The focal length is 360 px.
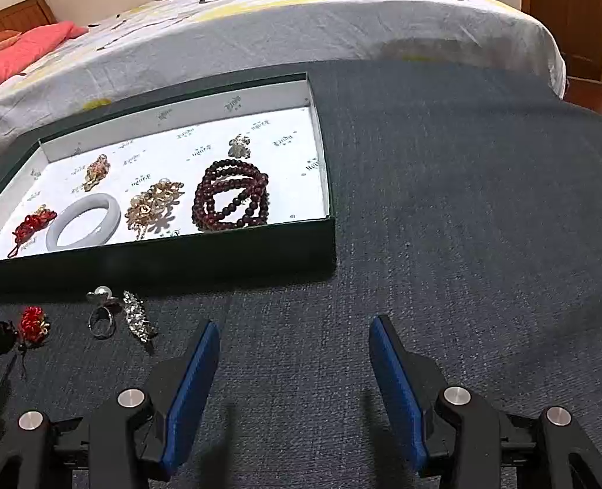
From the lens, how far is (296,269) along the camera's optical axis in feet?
0.628

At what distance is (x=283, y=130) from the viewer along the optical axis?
0.302 m

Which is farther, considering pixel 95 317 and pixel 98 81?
pixel 98 81

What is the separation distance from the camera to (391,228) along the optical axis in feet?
0.678

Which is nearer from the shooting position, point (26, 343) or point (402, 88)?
point (26, 343)

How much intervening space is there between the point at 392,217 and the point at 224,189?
11.7cm

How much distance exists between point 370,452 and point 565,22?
2496 mm

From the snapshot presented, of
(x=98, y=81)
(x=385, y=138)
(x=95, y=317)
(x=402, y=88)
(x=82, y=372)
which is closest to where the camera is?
(x=82, y=372)

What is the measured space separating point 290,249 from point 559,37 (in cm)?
242.5

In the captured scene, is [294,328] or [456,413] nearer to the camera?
[456,413]

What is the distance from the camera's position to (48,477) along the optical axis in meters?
0.049

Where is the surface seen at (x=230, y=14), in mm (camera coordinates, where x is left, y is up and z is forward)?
(112, 367, 481)

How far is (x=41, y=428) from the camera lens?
0.058 m

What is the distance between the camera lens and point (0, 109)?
568 millimetres

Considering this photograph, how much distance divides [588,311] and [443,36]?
0.479 metres

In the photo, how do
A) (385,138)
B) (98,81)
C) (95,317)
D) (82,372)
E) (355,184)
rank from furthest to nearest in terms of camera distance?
(98,81) → (385,138) → (355,184) → (95,317) → (82,372)

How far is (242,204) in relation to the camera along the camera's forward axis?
9.29 inches

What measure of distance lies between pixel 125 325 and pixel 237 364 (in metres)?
0.073

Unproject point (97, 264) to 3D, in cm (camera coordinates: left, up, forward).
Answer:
(11.6, -1.2, 18.2)

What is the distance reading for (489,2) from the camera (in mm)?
497

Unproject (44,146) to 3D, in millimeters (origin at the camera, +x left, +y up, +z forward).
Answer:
(305, 116, 337)

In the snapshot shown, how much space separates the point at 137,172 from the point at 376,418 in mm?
275

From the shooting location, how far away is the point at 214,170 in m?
0.250
